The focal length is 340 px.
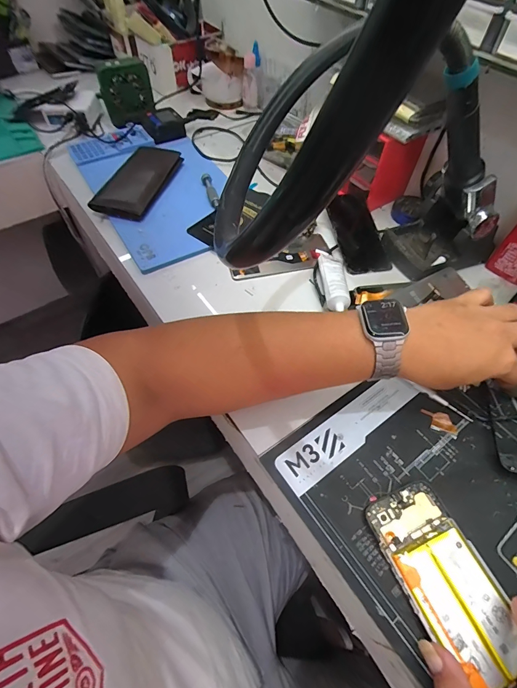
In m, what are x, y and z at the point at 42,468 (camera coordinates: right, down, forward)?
(-0.135, 0.078, 0.215)

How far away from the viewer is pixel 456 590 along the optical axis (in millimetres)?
284

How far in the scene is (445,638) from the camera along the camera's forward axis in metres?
0.265

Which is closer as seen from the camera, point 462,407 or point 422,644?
point 422,644

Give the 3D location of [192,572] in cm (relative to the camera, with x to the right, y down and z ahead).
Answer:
(-9.3, 32.5, 48.3)

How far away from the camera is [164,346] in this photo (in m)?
0.294

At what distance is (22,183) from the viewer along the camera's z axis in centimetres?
79.2

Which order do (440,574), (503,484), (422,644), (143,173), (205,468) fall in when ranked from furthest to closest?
(205,468), (143,173), (503,484), (440,574), (422,644)

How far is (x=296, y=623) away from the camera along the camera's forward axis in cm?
88.1

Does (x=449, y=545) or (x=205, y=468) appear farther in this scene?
(x=205, y=468)

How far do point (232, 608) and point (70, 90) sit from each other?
1.024 m

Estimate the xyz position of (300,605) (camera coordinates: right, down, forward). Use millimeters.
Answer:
(111, 699, 902)

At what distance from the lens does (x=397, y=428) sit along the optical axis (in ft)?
1.218

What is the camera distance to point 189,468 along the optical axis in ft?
3.706

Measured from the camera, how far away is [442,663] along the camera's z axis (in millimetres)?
248

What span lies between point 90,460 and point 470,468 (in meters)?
0.354

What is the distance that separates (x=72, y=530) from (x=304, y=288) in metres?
0.456

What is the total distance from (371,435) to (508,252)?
0.346 m

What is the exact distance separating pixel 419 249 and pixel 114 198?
1.587ft

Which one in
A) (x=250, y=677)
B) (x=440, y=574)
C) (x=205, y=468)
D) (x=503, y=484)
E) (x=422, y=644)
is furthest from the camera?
(x=205, y=468)

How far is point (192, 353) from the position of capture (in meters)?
0.296

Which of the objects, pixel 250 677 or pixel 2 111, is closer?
pixel 250 677

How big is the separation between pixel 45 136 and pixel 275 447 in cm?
79.2
